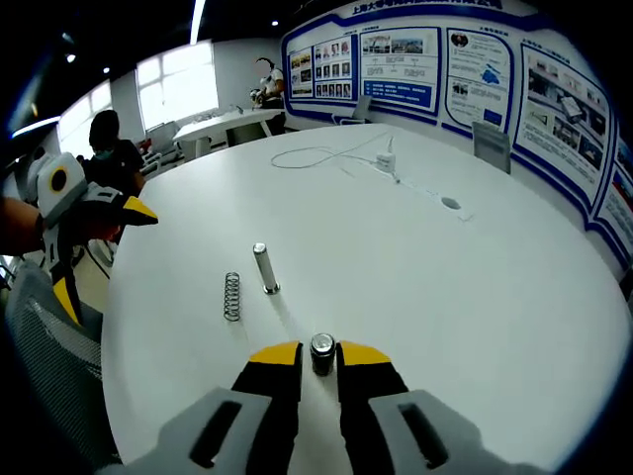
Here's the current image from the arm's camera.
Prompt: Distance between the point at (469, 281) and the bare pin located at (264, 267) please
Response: It's about 0.228 m.

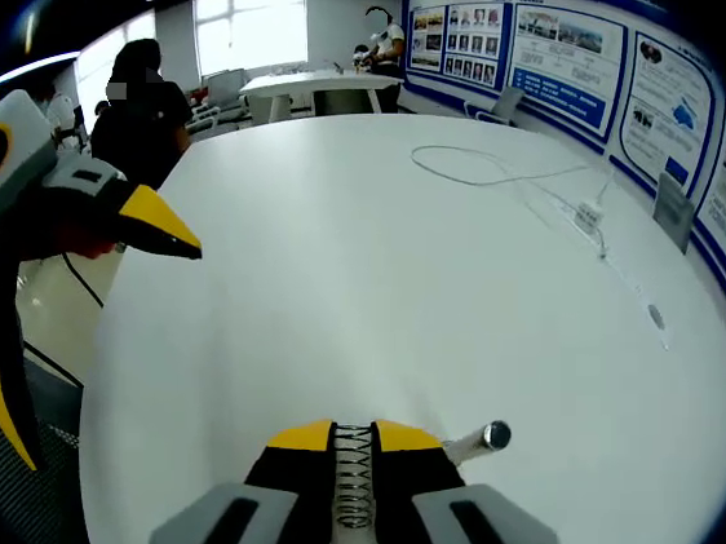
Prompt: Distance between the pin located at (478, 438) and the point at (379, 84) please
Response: It's about 2.204 m.

